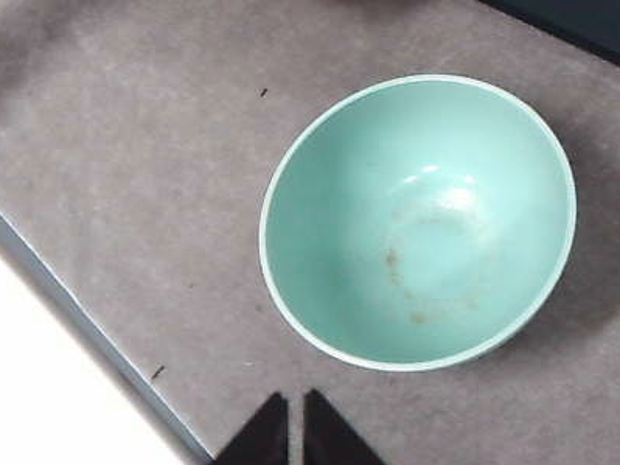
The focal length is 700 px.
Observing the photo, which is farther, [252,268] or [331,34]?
[331,34]

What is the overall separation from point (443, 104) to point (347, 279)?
0.086 m

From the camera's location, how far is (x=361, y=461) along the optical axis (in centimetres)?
9.4

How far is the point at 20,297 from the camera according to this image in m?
0.388

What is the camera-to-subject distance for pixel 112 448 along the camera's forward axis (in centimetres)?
33.4

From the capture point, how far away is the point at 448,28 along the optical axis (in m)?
0.353

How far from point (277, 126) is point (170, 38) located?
10.3 centimetres

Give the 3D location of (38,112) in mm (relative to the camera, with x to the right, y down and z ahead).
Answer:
(-170, -75, 438)

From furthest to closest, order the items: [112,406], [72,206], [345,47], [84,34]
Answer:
1. [84,34]
2. [72,206]
3. [345,47]
4. [112,406]

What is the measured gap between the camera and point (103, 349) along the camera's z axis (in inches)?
14.15

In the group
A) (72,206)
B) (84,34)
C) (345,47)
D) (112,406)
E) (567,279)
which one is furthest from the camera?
(84,34)

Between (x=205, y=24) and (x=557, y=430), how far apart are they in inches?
11.40

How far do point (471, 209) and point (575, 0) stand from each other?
0.110 m

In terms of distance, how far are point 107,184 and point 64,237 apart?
0.039m

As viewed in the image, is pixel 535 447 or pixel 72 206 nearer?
pixel 535 447

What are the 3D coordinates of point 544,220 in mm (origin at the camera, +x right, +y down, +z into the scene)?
(90, -5, 273)

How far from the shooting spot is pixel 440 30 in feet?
1.163

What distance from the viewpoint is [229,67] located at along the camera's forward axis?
0.395m

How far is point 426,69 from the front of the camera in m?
0.349

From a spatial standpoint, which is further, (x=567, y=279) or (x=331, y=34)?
(x=331, y=34)

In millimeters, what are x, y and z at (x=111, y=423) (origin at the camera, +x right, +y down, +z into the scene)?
(-97, 94, 340)

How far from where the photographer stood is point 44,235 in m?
0.400

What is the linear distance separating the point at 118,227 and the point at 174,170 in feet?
0.145
